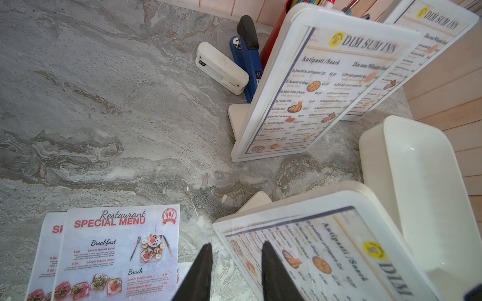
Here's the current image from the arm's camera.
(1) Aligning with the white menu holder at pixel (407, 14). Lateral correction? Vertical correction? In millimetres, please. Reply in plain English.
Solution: To aim the arm at the white menu holder at pixel (407, 14), jog it 229 mm right and 143 mm up.
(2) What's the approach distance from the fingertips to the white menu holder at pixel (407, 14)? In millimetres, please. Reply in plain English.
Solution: The white menu holder at pixel (407, 14) lies ahead of the gripper tips, along the gripper axis, by 218 mm.
